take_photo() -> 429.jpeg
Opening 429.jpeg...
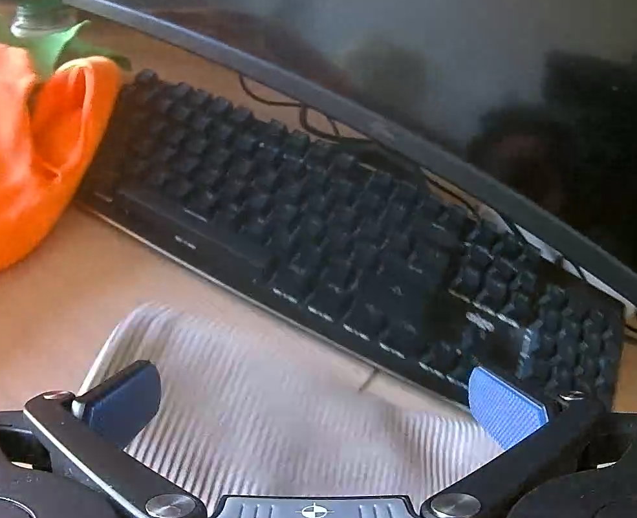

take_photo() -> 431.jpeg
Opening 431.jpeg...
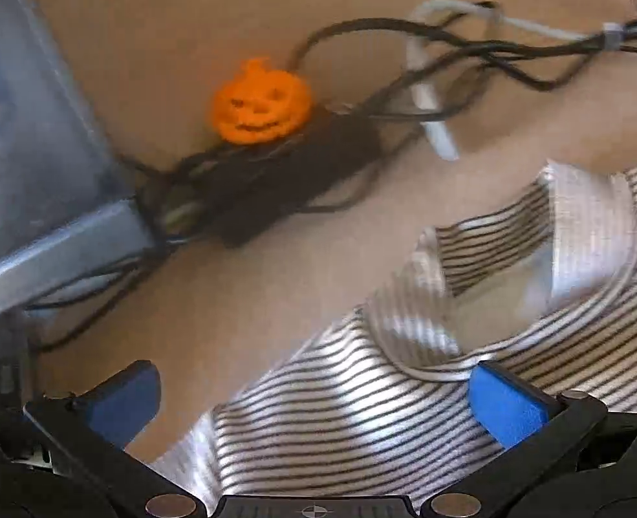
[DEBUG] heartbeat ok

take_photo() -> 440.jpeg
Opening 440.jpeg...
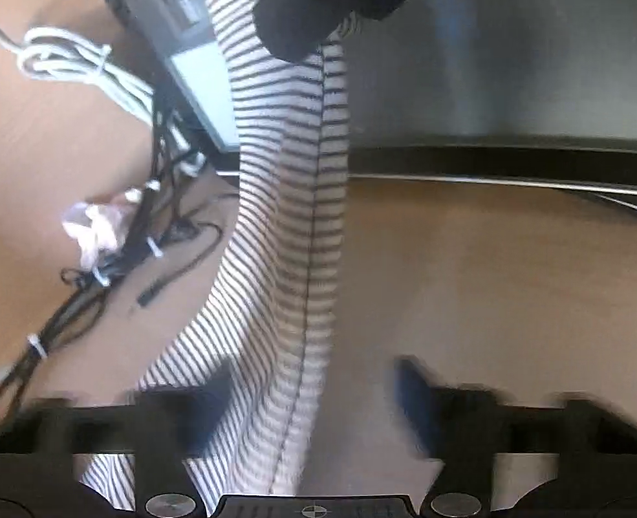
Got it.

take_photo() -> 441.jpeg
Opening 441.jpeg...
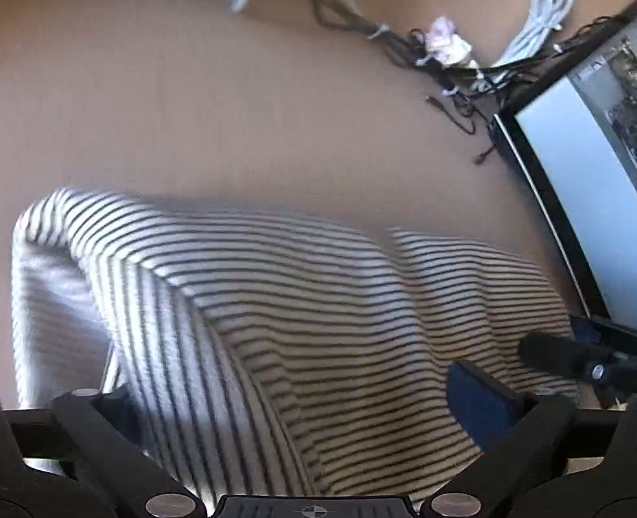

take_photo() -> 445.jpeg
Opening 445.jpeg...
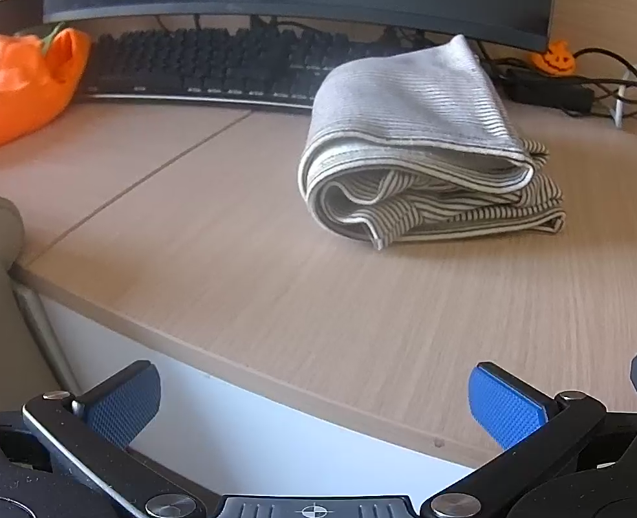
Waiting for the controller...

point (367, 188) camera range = 26.6 centimeters.
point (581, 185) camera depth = 37.1 centimeters.
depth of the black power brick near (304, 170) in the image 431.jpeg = 27.3 centimeters.
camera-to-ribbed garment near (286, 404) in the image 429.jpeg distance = 24.4 centimeters.
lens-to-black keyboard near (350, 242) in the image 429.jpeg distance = 29.7 centimeters.
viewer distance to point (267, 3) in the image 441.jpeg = 36.5 centimeters.
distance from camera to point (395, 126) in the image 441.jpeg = 39.5 centimeters.
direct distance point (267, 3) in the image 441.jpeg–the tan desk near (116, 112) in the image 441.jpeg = 20.8 centimeters.
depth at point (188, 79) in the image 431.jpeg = 29.4 centimeters.
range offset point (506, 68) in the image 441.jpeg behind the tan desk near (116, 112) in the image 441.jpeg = 29.9 centimeters.
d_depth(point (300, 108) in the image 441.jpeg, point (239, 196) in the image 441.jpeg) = 7.0 centimeters.
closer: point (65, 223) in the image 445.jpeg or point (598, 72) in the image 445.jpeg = Point (65, 223) in the image 445.jpeg.
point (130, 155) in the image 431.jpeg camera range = 32.2 centimeters.
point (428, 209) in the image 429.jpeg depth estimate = 31.9 centimeters.
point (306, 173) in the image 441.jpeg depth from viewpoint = 29.0 centimeters.
